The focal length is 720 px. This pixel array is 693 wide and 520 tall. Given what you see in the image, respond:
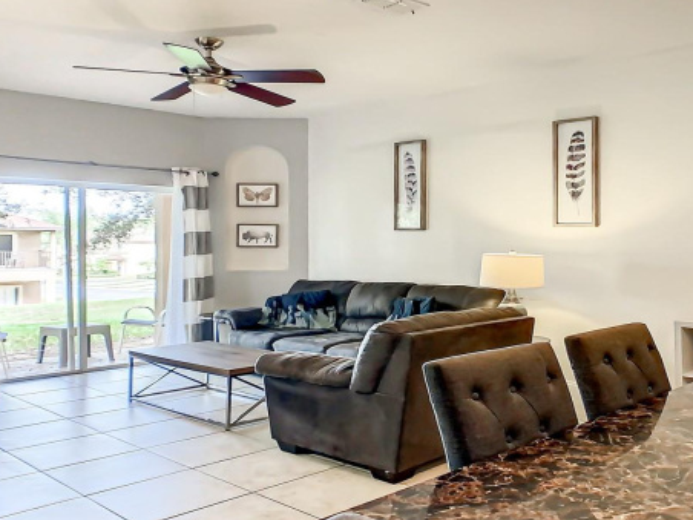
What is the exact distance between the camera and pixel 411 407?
140 inches

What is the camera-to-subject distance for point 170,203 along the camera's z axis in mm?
7581

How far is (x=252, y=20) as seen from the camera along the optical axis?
14.1 feet

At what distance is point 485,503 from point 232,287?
678 cm

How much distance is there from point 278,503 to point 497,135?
3499mm

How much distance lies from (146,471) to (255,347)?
2221mm

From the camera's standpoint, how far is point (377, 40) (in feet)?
15.2

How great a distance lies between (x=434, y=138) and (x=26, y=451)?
386 cm

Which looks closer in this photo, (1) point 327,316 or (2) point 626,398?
(2) point 626,398

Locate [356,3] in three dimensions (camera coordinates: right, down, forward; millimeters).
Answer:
(65, -1400, 3926)

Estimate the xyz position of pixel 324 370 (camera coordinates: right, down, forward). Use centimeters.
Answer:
(-11, 59, 384)

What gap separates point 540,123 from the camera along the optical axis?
5.38 metres

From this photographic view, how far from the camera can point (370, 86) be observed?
599 centimetres

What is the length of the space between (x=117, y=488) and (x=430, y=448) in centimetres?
156

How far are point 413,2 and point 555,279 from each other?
8.03 feet

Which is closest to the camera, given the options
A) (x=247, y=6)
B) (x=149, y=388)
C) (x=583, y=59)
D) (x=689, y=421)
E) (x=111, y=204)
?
(x=689, y=421)

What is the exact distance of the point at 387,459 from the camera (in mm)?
3607

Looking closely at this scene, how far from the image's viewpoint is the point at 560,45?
4.57m

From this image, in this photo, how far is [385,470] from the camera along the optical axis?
3626 mm

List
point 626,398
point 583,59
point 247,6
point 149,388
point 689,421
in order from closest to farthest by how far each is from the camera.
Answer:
point 689,421
point 626,398
point 247,6
point 583,59
point 149,388

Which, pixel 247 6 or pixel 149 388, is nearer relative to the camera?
pixel 247 6

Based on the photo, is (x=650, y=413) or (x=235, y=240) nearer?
(x=650, y=413)

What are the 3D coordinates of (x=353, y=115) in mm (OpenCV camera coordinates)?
(86, -1413, 7053)
